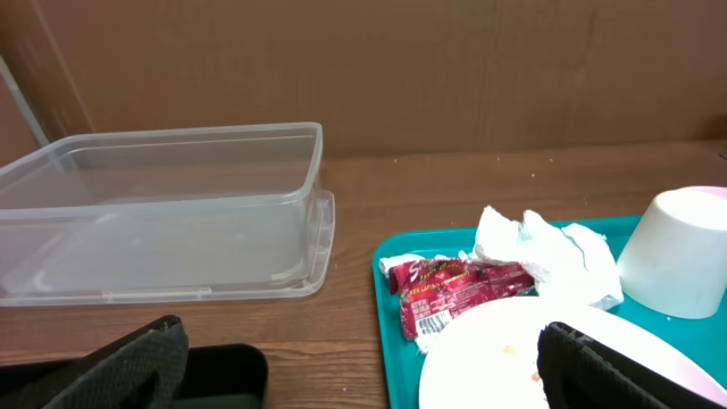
end effector approach offset of the white cup located at (673,260) = 16.4 centimeters
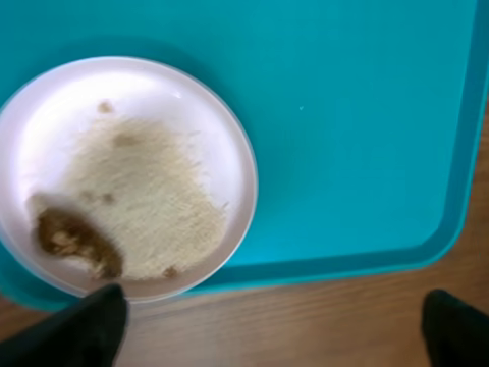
end effector approach offset of the brown food scrap located at (67,236) = 12.4 centimeters
